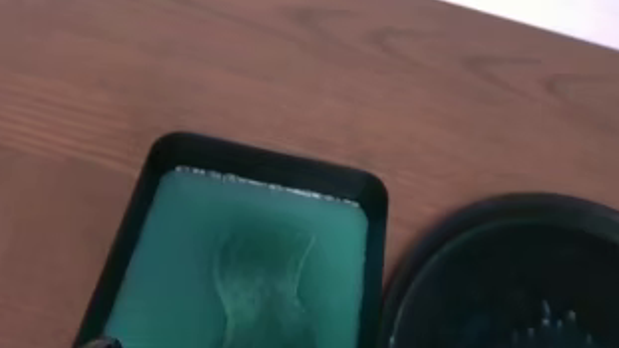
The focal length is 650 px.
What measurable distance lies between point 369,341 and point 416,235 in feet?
0.362

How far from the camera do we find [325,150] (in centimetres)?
58.7

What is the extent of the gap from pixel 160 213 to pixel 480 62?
1.274 feet

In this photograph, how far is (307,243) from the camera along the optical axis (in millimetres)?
516

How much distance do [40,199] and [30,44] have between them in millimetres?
169

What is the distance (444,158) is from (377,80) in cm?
11.1

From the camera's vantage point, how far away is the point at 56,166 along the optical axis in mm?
531

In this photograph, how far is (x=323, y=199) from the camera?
1.779ft

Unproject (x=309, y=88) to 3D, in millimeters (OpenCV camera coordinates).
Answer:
(2, -83, 628)

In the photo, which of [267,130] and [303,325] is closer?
[303,325]

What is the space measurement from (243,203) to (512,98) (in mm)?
323

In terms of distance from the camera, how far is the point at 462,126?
634mm

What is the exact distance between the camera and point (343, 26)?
2.271 feet

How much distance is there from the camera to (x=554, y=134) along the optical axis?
652mm

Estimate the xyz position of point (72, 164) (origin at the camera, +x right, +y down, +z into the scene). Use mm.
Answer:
(-184, -9, 535)

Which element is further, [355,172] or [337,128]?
[337,128]

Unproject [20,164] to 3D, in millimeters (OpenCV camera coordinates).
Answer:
(-220, -9, 527)

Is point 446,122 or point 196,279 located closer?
point 196,279

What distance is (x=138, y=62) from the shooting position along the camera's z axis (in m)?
0.610

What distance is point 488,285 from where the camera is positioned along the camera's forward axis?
1.710ft

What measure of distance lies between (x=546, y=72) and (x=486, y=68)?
0.076 meters
